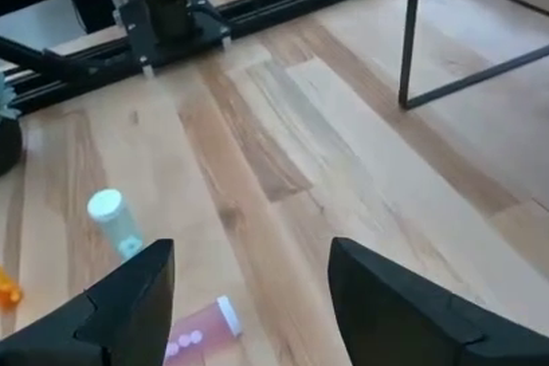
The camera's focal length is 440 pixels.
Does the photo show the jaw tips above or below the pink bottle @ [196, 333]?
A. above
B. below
A

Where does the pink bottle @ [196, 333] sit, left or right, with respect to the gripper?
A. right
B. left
B

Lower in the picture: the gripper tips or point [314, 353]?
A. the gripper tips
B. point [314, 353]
B

